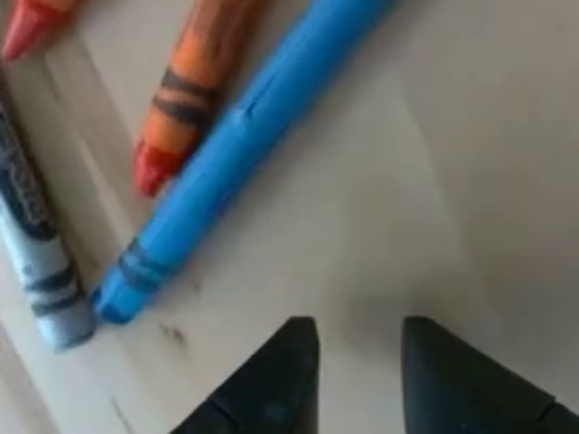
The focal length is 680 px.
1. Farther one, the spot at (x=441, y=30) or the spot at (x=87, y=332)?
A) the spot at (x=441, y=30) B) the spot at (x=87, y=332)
B
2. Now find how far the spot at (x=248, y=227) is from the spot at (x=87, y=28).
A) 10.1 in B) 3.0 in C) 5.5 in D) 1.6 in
D
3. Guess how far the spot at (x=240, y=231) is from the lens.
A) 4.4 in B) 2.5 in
A
